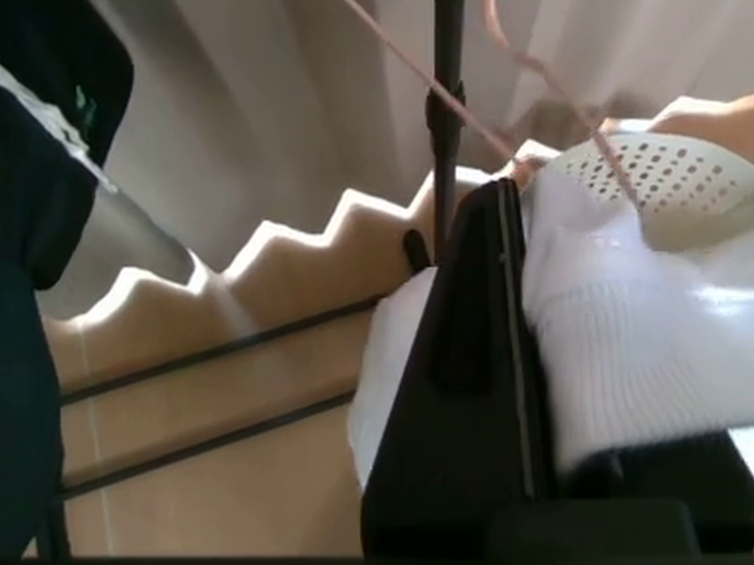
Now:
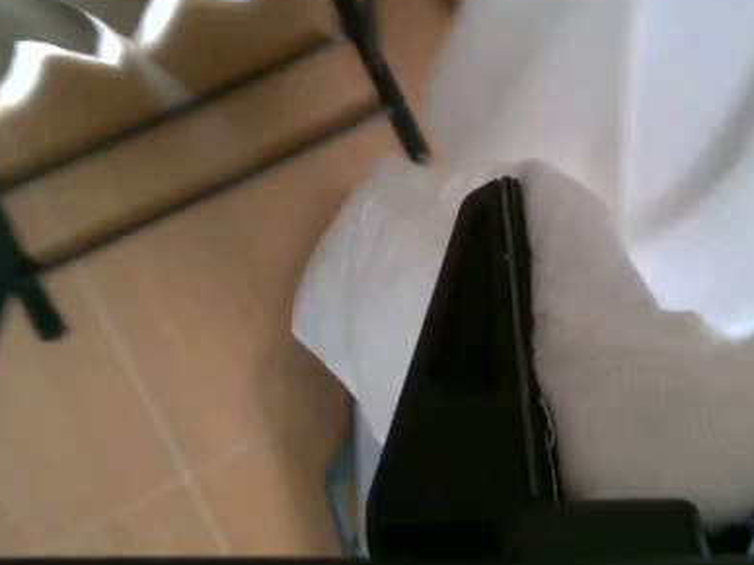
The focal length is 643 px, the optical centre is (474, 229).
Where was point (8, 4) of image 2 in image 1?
[126, 237]
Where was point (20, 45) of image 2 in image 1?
[123, 271]
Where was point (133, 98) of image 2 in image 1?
[205, 326]
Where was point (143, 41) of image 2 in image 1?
[227, 276]
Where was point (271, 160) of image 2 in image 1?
[321, 404]
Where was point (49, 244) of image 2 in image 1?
[83, 465]
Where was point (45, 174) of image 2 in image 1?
[104, 391]
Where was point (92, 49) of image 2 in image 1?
[185, 280]
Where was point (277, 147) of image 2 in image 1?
[329, 390]
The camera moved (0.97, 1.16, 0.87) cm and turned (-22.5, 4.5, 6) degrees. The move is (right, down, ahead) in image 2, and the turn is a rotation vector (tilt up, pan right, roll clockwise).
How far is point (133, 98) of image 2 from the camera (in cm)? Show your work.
In image 1: (205, 326)
Lens distortion: small
With the camera's turn undone = (205, 326) rotated by (22.5, -4.5, -6) degrees = (139, 101)
Disparity in x = 139 - 133 = 6 px, too small to triangulate
Estimated depth ~ 120.4 cm
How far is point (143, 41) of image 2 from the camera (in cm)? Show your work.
In image 1: (227, 276)
Lens distortion: small
With the camera's turn undone = (227, 276) rotated by (22.5, -4.5, -6) degrees = (147, 45)
Disparity in x = 147 - 143 = 4 px, too small to triangulate
Estimated depth ~ 120.7 cm
